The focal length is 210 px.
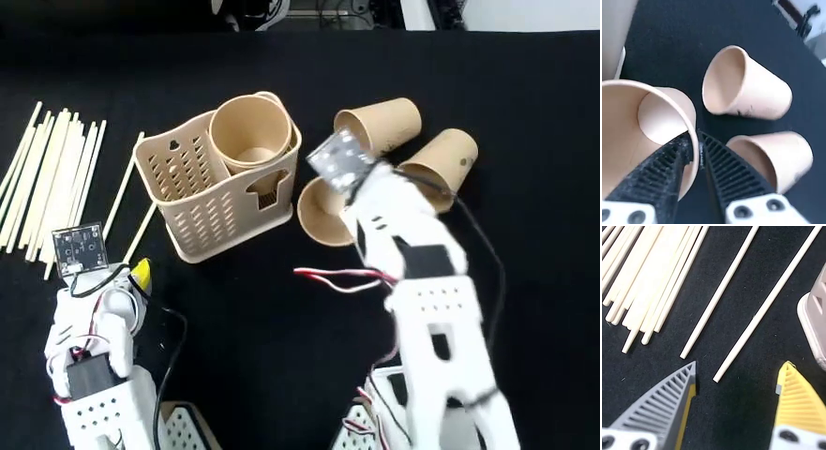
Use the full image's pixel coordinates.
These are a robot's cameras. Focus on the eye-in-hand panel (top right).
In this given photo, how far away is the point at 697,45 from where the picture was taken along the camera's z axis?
0.912 feet

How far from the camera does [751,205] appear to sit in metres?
0.08

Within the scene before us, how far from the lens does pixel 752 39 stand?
0.33m

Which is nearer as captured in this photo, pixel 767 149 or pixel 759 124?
pixel 767 149

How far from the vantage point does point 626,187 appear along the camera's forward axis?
0.293ft

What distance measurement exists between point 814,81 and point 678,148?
34.0 cm

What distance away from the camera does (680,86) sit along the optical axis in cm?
25.3

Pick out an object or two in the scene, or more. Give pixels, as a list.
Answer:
- cup [612, 136]

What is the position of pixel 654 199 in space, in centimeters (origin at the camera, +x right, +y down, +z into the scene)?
(-2.4, 3.5, 8.6)

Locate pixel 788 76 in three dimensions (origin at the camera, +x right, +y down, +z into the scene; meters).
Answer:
(0.122, -0.059, 0.351)

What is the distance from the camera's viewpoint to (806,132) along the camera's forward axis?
34.1 cm

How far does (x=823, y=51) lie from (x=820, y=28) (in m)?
0.21

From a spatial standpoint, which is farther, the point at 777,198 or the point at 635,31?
the point at 635,31

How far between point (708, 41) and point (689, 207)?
208mm

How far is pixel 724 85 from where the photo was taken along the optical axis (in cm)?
26.3

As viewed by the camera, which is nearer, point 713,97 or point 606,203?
point 606,203

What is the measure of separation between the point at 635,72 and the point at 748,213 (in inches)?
7.72

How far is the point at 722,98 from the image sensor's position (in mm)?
260
